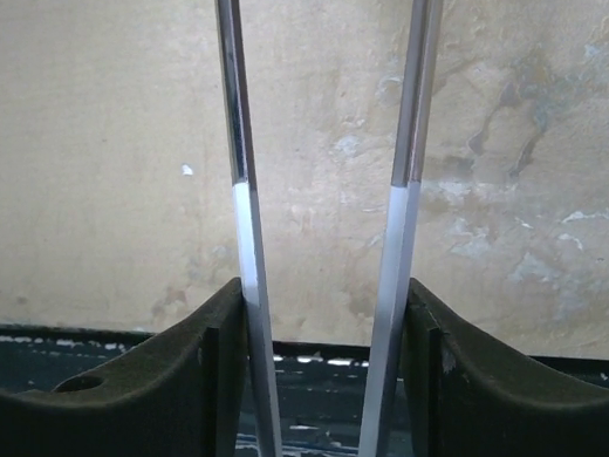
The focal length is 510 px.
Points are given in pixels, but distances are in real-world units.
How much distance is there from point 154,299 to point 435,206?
168 millimetres

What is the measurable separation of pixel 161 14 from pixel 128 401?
0.20m

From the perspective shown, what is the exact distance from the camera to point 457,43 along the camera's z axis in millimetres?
188

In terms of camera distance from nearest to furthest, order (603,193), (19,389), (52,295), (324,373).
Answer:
(603,193) → (324,373) → (52,295) → (19,389)

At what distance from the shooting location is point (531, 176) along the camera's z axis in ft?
0.65

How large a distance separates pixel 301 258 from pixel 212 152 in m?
0.07

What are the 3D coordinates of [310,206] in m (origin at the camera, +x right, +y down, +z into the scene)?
(0.003, -0.010, 0.236)

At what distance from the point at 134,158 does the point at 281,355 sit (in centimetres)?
12.8

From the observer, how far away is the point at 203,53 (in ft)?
0.73

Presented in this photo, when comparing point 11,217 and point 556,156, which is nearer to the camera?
point 556,156

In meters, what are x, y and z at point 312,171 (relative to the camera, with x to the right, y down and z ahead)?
(0.004, -0.025, 0.228)

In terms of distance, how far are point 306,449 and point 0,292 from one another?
0.716 feet

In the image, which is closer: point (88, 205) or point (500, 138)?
point (500, 138)

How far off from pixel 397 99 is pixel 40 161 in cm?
19.4

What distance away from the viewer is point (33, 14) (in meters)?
0.24

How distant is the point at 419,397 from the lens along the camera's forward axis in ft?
0.39

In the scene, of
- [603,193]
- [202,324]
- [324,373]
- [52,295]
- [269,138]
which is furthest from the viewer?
[52,295]

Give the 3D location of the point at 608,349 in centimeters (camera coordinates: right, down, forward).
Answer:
(13.5, 5.4, 21.5)

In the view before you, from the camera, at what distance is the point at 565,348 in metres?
0.22

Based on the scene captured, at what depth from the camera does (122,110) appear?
248 millimetres

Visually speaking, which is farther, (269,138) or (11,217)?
(11,217)

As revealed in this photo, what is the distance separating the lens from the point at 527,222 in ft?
0.68

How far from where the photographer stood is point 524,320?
0.732 feet
